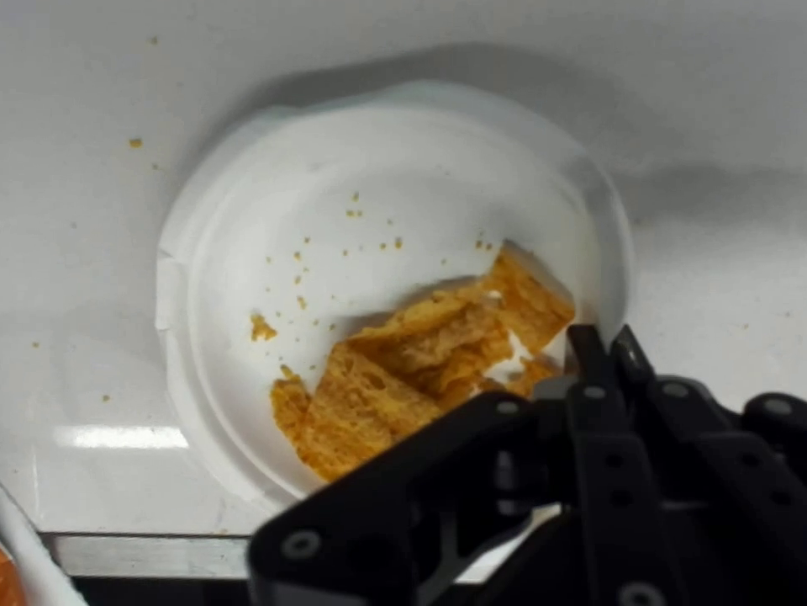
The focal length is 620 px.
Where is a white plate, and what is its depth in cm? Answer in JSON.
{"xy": [459, 169], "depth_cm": 17.5}
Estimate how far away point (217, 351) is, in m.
0.190
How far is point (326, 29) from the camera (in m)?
0.168
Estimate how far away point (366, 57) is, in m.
0.170
